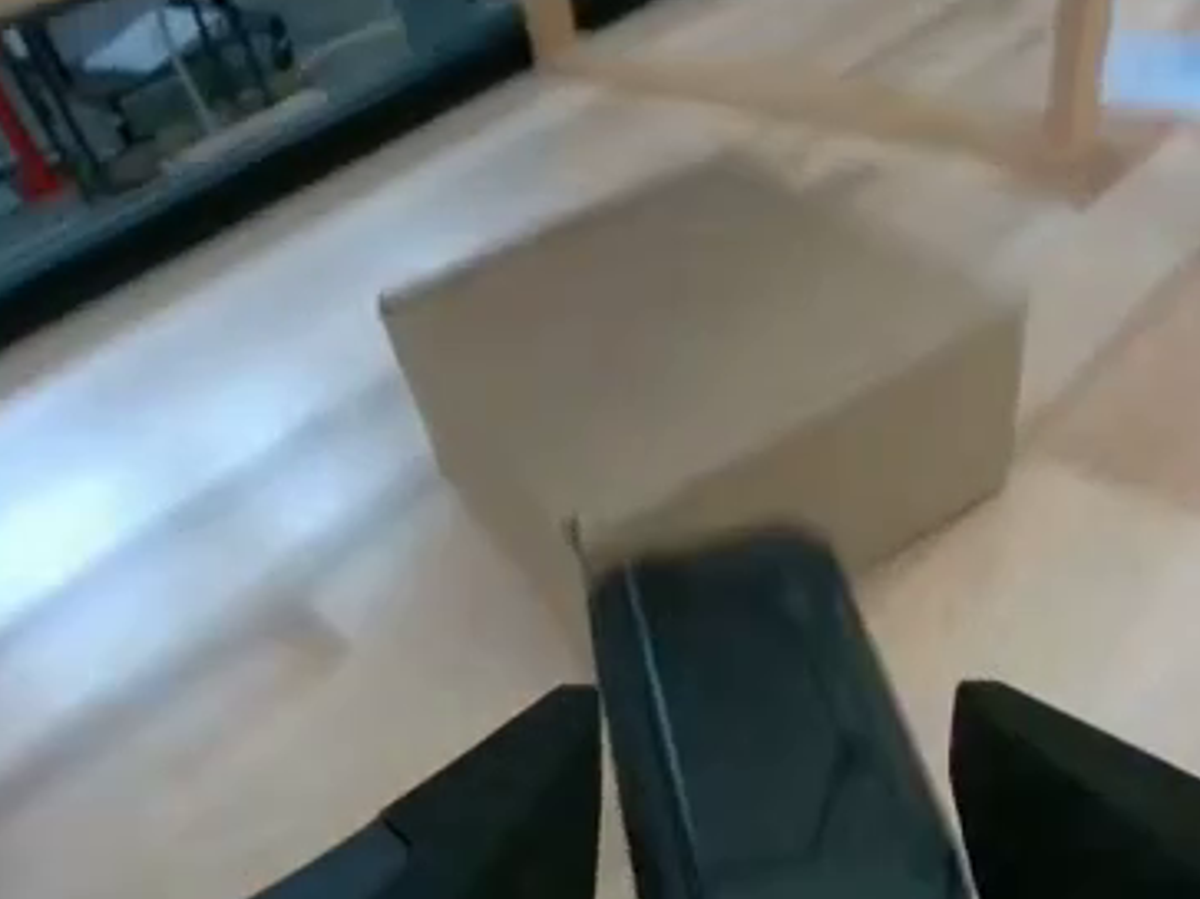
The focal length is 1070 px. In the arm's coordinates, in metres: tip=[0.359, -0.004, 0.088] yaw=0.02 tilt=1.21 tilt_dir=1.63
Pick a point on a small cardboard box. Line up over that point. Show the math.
Small cardboard box: at (699, 368)
Where the gripper would land: (756, 775)
Error right in the picture ~ -0.006 m
Error up in the picture ~ 0.124 m
Picture right, in the arm's axes = (cos(yaw), sin(yaw)) = (cos(0.02), sin(0.02)) = (1.000, 0.020)
Picture up, in the arm's axes = (-sin(yaw), cos(yaw)) = (-0.020, 1.000)
Move = error right * picture right + error up * picture up = -0.006 * (1.000, 0.020) + 0.124 * (-0.020, 1.000) = (-0.008, 0.124) m
New position = tip + move = (0.359, -0.004) + (-0.008, 0.124) = (0.351, 0.120) m
Length of the move = sqrt((-0.008)**2 + 0.124**2) = 0.124 m
Lined up to begin with (within 0.02 m)? 0.124 >= 0.02, so no
